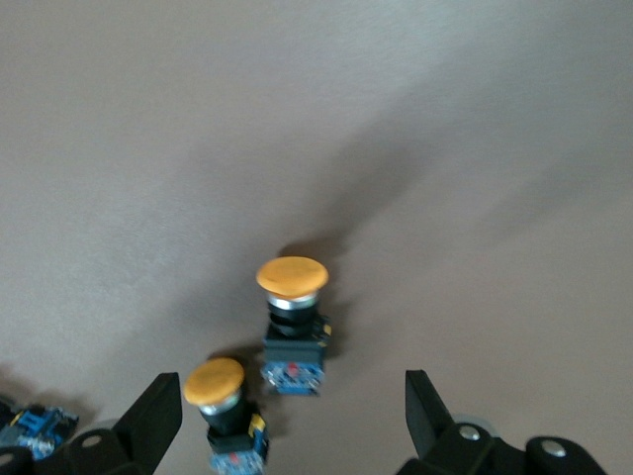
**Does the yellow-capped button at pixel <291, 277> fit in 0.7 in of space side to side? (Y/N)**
N.

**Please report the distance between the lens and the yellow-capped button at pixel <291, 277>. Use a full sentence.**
The yellow-capped button at pixel <291, 277> has a depth from the camera of 8.3 in.

